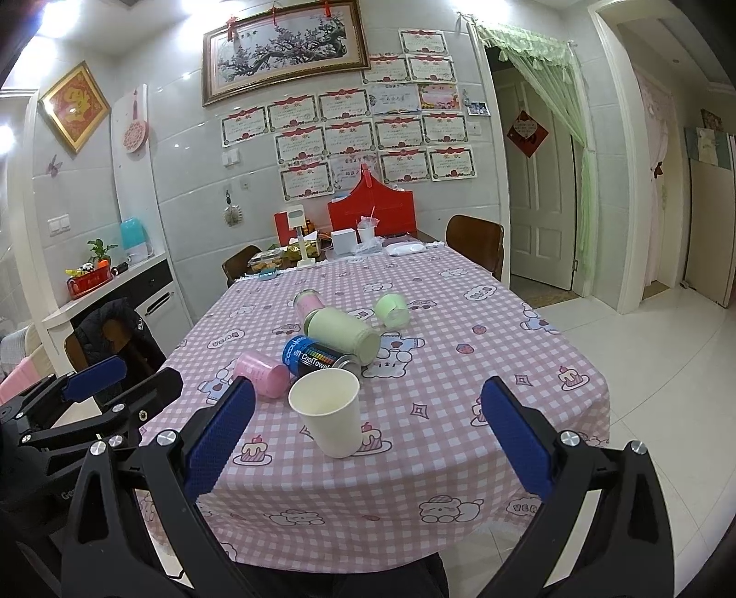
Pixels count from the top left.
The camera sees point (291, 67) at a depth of one hundred thirteen centimetres.
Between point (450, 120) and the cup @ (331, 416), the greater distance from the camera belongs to point (450, 120).
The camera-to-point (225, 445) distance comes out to eight centimetres.
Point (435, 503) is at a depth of twenty-seven centimetres.
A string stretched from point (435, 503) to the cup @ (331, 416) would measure eighteen centimetres.
